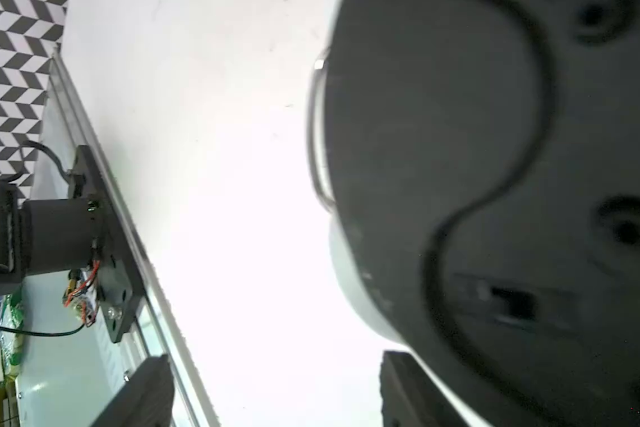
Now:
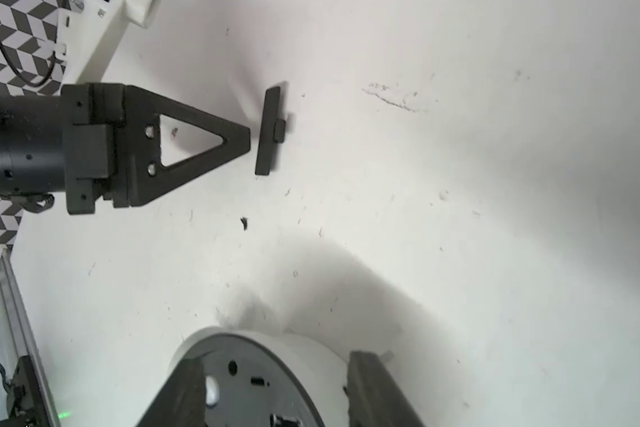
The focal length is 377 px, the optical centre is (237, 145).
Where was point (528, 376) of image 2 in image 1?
out of view
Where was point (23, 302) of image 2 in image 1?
[78, 92]
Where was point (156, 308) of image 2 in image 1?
[279, 11]
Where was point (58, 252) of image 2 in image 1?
[118, 13]
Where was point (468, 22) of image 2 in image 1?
out of view
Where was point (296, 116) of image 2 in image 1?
out of view
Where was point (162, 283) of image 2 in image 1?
out of view
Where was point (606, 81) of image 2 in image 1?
out of view
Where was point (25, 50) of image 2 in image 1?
out of view
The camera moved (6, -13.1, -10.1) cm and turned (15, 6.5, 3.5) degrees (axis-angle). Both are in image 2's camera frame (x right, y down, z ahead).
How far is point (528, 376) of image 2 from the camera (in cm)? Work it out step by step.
Same point in image 1: out of view, so can't triangulate
Depth by eye ~ 14.0 cm
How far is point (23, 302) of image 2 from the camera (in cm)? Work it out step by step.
Same point in image 1: (78, 92)
Lens distortion: small, but non-square pixels can throw off triangulation
Depth by eye ~ 50.5 cm
